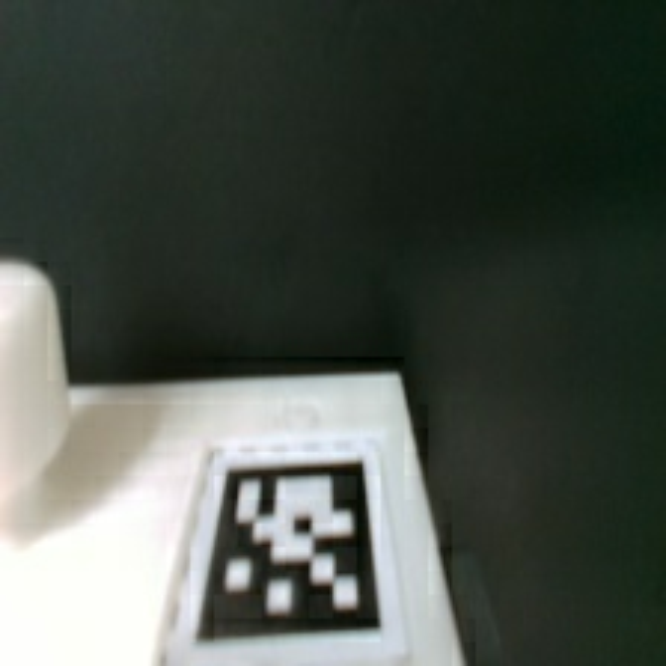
How far does point column 486, row 337 lie from the point of view of this shot?
I'd say 3.6 inches.
How far does point column 554, row 364 lie from the point of view of this shot?
I'd say 3.7 inches.
How far does point column 563, row 518 lie from the point of view of this shot?
I'd say 4.0 inches.
How far does point column 182, row 396 lie from the point of view of this shot?
I'd say 3.3 inches.
